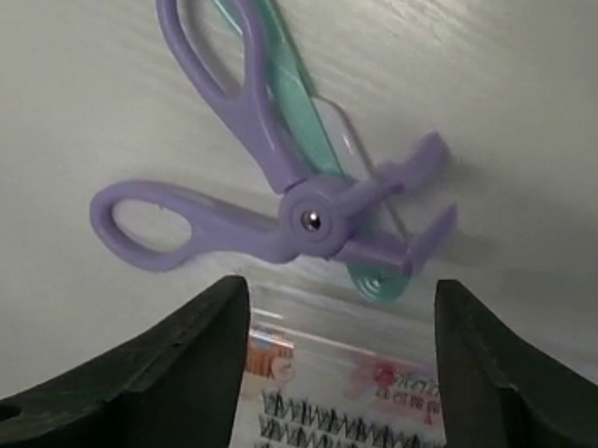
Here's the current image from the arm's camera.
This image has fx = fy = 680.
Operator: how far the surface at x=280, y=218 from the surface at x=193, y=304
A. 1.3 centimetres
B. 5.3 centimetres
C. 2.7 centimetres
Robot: B
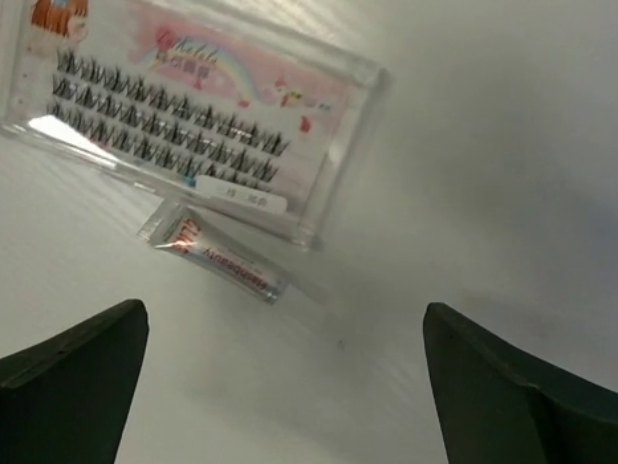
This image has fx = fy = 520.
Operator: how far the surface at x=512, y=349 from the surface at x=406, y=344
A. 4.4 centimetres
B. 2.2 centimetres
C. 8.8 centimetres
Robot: C
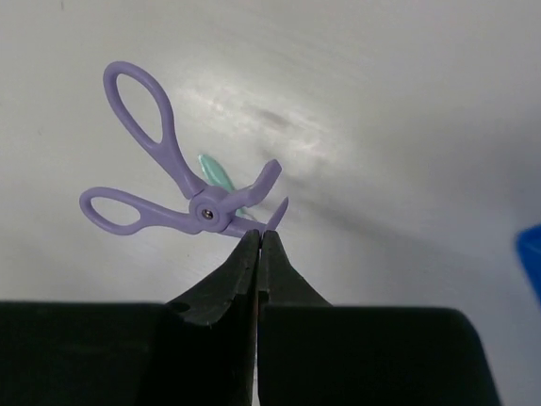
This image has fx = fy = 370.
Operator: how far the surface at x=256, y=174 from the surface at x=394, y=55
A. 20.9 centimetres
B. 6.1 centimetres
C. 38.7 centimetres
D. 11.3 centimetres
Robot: D
